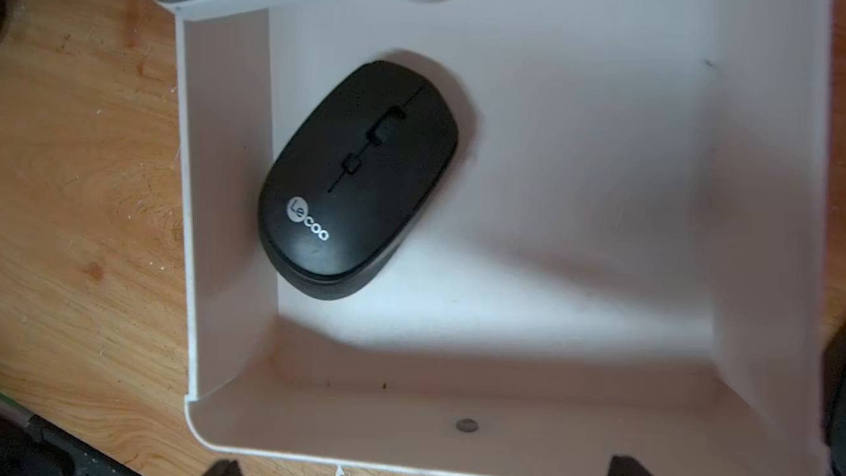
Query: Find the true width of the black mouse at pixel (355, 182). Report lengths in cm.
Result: 5.8cm
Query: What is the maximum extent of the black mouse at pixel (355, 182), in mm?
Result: 94mm
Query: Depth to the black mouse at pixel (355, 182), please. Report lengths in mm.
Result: 165mm
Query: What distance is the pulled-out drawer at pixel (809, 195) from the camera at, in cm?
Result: 12.3cm
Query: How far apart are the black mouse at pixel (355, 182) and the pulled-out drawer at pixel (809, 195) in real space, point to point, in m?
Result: 0.143m
